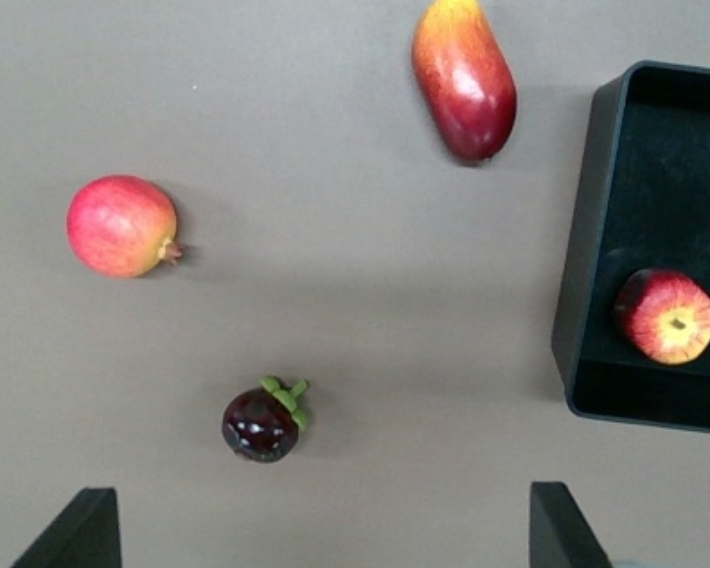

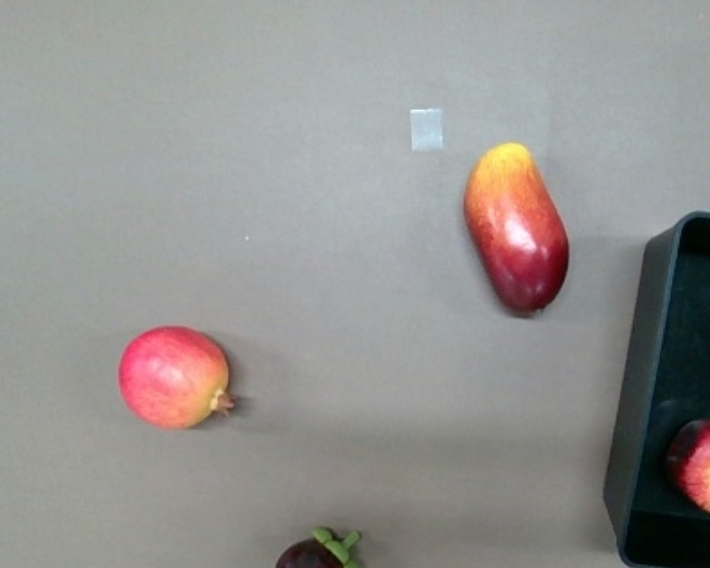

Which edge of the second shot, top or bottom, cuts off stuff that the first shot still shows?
bottom
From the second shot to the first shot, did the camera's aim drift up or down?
down
